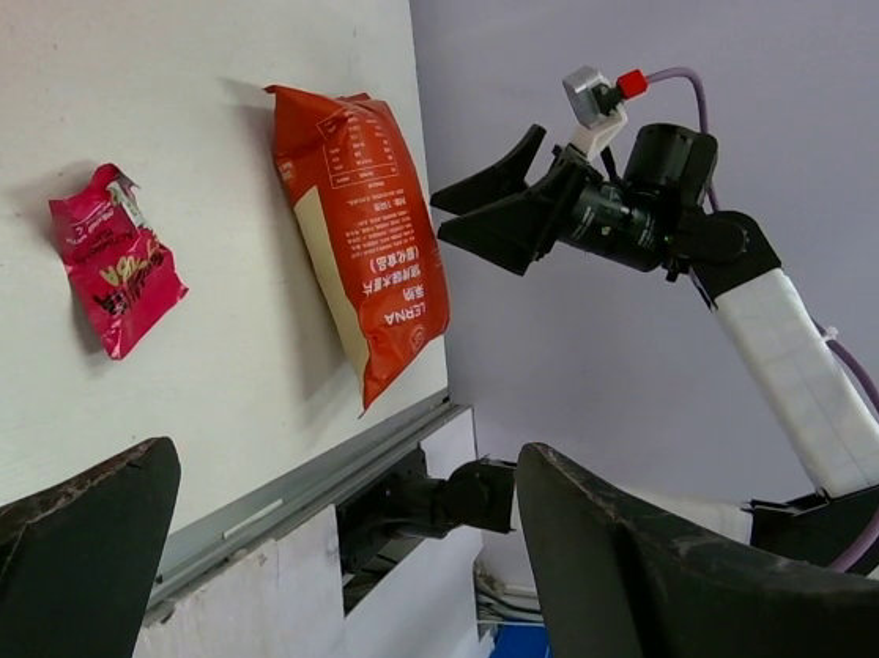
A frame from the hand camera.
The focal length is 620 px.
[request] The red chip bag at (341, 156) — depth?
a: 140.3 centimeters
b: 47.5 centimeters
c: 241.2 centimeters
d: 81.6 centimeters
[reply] b
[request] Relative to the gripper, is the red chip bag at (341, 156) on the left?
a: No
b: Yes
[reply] b
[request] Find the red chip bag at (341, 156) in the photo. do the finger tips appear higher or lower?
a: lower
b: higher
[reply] a
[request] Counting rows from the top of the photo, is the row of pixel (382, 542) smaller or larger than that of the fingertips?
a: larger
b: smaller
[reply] a
